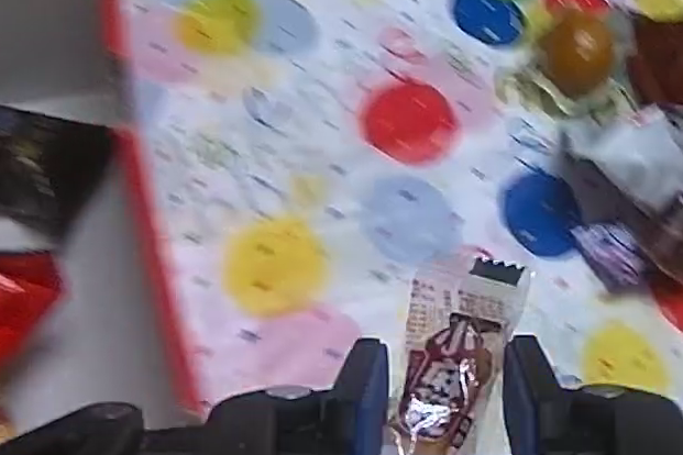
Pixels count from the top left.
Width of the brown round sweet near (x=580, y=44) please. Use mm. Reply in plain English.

To fit around the brown round sweet near (x=580, y=44), the fingers should spread 40 mm.

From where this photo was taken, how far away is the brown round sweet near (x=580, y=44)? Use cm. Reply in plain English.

The brown round sweet near (x=580, y=44) appears at a camera distance of 39.0 cm.

